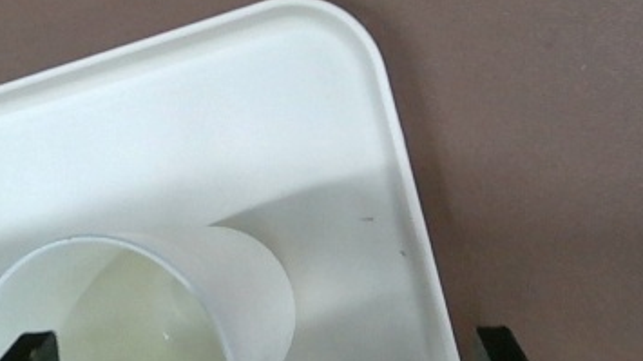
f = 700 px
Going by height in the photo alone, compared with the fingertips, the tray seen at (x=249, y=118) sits higher.
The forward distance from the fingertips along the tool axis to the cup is 0.08 m.
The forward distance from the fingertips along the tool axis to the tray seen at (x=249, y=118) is 0.09 m.
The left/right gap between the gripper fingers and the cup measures 0.04 m to the left.
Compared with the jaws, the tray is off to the left.
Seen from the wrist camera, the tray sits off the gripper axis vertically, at 0.04 m up.
